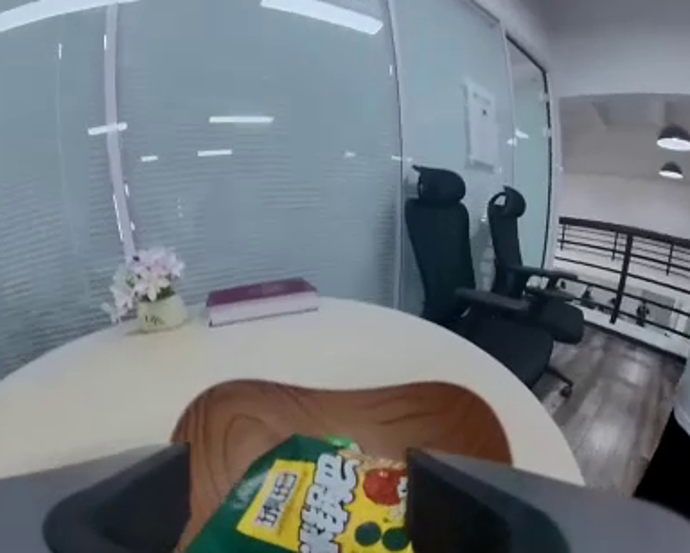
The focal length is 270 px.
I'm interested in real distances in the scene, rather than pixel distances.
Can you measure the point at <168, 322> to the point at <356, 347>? 45.6 cm.
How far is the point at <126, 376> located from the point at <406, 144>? 132.5 cm.
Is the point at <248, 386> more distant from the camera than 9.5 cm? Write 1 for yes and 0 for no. 1
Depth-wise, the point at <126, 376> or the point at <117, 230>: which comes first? The point at <126, 376>.
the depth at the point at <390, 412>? 23.4 cm.
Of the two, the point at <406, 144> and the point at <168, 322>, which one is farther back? The point at <406, 144>.
